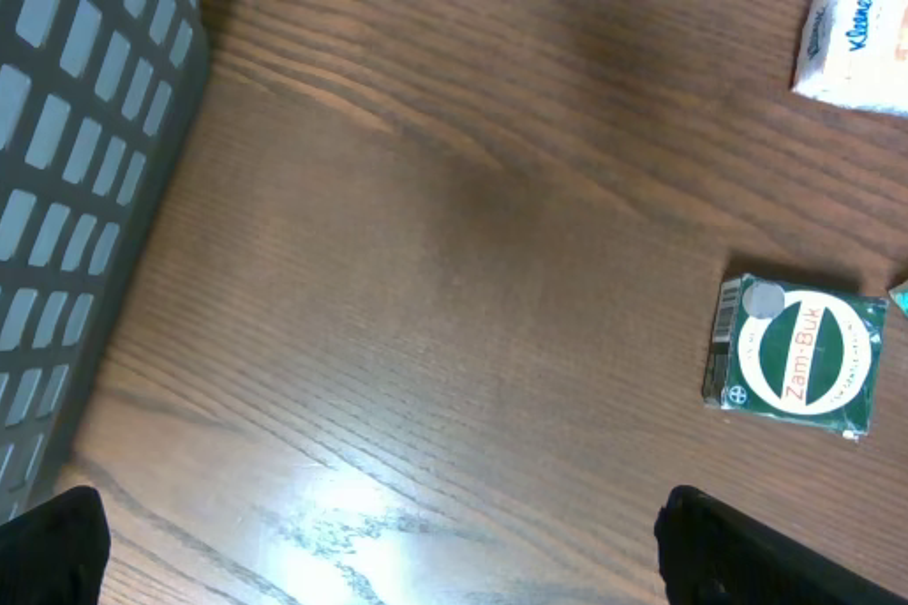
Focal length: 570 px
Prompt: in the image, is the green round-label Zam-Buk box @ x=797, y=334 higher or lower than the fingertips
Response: In the image, the green round-label Zam-Buk box @ x=797, y=334 appears higher than the fingertips.

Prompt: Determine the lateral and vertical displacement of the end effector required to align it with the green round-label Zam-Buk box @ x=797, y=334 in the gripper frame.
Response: It's 0.192 m to the right and 0.047 m down in the gripper's frame.

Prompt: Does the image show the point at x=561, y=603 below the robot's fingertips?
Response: Yes.

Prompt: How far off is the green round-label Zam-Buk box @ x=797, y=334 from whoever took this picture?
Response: Somewhere near 0.257 m.

